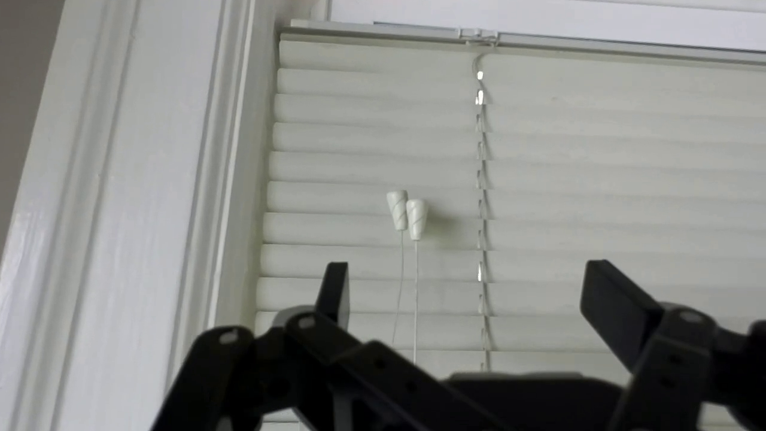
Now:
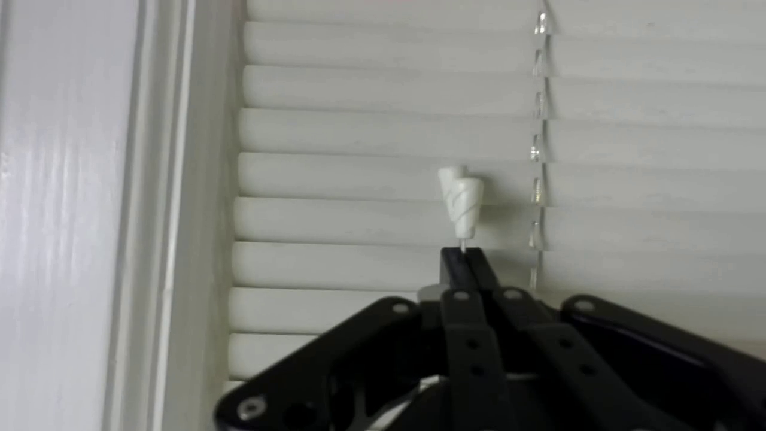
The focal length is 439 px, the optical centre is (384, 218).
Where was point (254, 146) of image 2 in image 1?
[279, 177]
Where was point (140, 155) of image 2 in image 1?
[204, 179]
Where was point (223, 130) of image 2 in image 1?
[258, 165]
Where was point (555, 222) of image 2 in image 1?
[495, 231]
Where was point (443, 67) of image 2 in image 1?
[413, 124]
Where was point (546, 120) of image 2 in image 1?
[485, 160]
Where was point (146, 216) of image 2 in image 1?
[206, 220]
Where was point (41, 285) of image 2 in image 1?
[131, 266]
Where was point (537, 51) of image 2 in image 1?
[477, 115]
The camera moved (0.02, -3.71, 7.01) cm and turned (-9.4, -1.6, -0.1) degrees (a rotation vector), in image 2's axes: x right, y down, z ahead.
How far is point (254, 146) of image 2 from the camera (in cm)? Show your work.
Same point in image 1: (279, 177)
Lens distortion: small
Without the rotation = (279, 177) rotated by (9.4, 1.6, 0.1) degrees = (289, 103)
Shift in y = 103 - 146 = -43 px
Pixels from centre = 103 - 218 = -115 px
Depth = (focal length · move down - pixels from centre · move ahead) / shift = (439 · (-3.71) - (-115) · 7.01) / (-43) = (-1628.69 - (-806.15)) / (-43) = -822.54 / (-43) = 19.1 cm
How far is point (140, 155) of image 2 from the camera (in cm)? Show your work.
Same point in image 1: (204, 179)
Lens distortion: small
Without the rotation = (204, 179) rotated by (9.4, 1.6, 0.1) degrees = (213, 105)
Shift in x = 213 - 140 = 73 px
Pixels from centre = 213 - 384 = -171 px
Depth = (focal length · move right - pixels from centre · move ahead) / shift = (439 · 0.02 - (-171) · 7.01) / 73 = (8.78 - (-1198.71)) / 73 = 1207.49 / 73 = 16.5 cm
